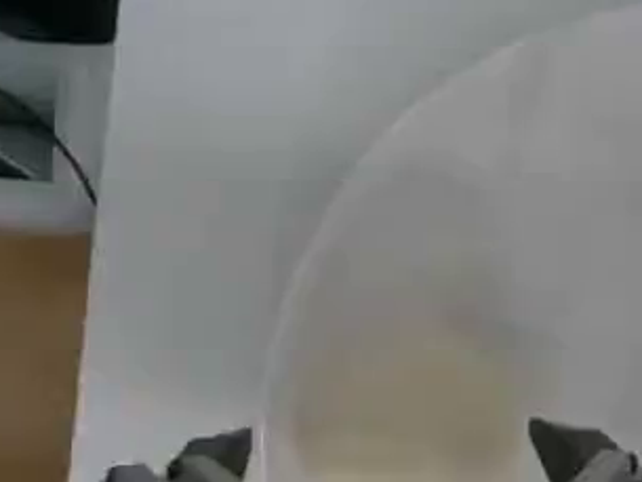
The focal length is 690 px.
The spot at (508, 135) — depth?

0.25 m

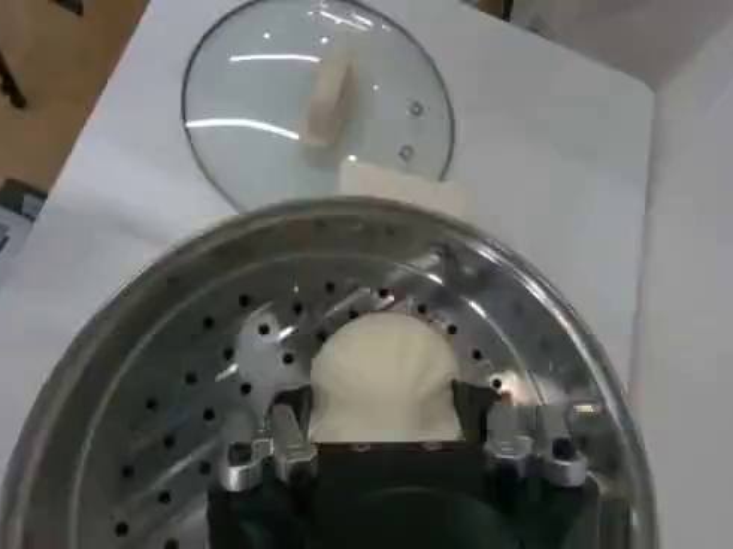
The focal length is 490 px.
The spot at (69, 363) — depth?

0.20 m

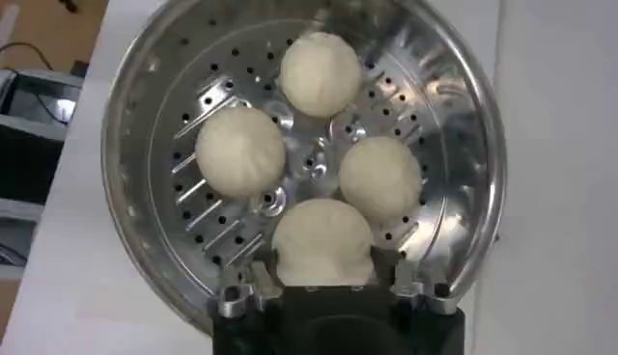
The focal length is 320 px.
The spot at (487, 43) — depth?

0.52 m

